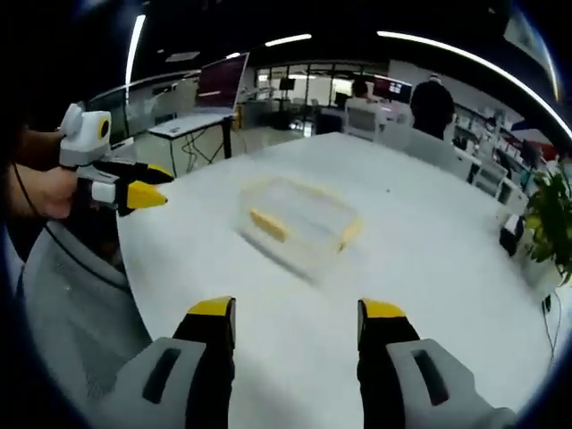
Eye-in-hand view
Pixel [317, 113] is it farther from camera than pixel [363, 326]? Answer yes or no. Yes
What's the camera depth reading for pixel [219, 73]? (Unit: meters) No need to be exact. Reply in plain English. 0.57 metres from the camera.
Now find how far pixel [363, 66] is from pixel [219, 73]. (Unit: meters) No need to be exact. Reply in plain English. About 5.44 metres, straight-line.
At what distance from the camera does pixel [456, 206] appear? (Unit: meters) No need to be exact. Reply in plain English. Roughly 0.45 metres.
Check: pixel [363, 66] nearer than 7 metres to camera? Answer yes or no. Yes
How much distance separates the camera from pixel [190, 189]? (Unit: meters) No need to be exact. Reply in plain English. The depth is 0.44 metres.
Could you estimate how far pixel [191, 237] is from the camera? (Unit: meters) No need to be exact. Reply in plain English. It's about 0.30 metres away.
